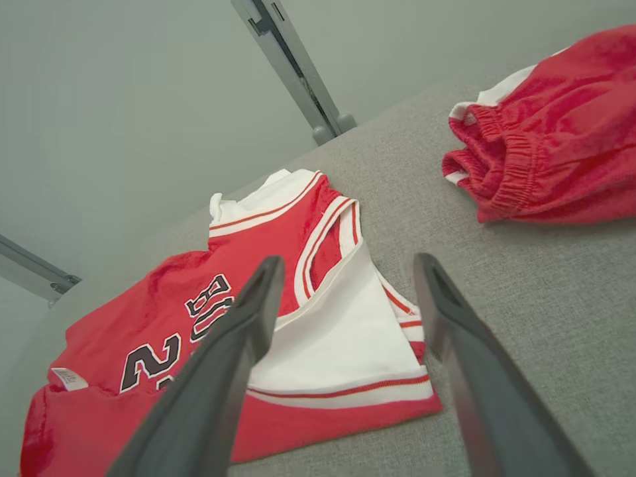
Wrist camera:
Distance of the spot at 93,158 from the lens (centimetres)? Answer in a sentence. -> The distance between the lens and the spot at 93,158 is 85.2cm.
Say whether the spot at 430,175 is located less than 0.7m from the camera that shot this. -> yep
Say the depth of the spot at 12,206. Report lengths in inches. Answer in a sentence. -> The distance from the camera to the spot at 12,206 is 36.8in.
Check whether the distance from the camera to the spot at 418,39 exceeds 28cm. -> yep
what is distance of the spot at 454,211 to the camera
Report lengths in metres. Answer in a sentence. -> The spot at 454,211 is at a depth of 0.256m.
